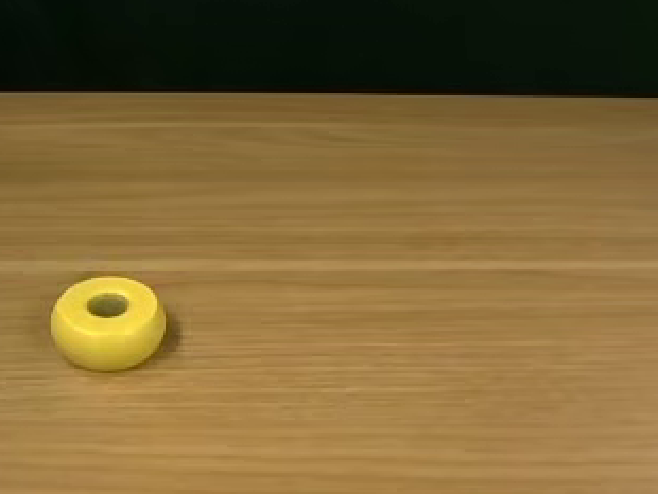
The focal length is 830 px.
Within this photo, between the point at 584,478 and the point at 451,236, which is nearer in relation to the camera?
the point at 584,478

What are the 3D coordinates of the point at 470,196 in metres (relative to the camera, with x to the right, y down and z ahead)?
(0.080, -0.029, 0.507)

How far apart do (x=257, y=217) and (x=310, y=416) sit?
0.521ft

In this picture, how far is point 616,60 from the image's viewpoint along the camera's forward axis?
2.401 ft

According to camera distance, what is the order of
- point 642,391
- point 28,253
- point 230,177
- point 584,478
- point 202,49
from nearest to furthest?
1. point 584,478
2. point 642,391
3. point 28,253
4. point 230,177
5. point 202,49

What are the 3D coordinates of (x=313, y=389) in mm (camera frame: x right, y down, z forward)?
(-7, 59, 344)

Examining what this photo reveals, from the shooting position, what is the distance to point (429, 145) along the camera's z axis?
562 mm

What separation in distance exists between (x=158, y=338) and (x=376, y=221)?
16.9 centimetres

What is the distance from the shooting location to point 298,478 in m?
0.300

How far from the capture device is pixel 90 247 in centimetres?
41.6

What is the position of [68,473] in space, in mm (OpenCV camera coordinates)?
(-94, 83, 286)

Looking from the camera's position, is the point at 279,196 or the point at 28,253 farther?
the point at 279,196

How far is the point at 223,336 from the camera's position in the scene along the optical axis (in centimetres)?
36.7

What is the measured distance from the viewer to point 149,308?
1.130 ft

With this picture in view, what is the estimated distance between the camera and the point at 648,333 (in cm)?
40.7

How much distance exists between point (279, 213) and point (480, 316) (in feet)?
0.422

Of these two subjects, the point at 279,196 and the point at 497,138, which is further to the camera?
the point at 497,138

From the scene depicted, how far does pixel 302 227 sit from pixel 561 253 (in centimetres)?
13.6

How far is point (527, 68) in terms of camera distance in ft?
2.385

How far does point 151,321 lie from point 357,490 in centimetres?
11.0

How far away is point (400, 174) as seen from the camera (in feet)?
1.711

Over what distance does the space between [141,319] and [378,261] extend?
142 mm

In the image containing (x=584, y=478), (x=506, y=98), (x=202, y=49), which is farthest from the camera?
(x=202, y=49)
